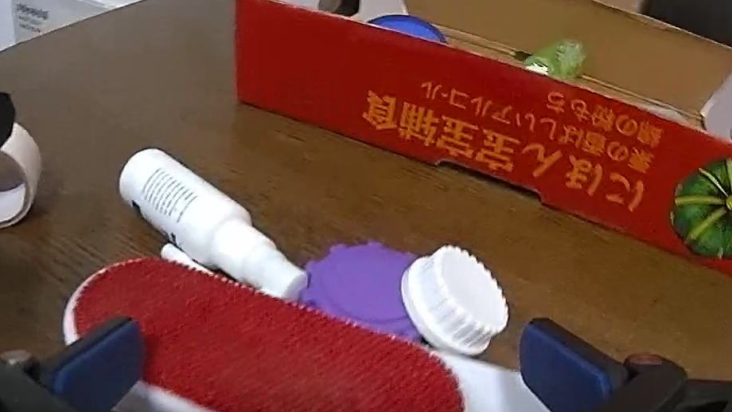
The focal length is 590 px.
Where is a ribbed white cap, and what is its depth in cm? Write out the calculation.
Position in the image: (452, 297)
Edge pixels: (421, 257), (487, 347)
Apparent span = sqrt((487 - 421)**2 + (347 - 257)**2) = 112 px
True span ~ 4.0 cm
Distance = focal length * true span / apparent span = 590 * 4.0 / 112 = 21.1 cm
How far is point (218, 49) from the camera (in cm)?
43.0
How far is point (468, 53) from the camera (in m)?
0.274
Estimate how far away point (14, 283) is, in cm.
21.3
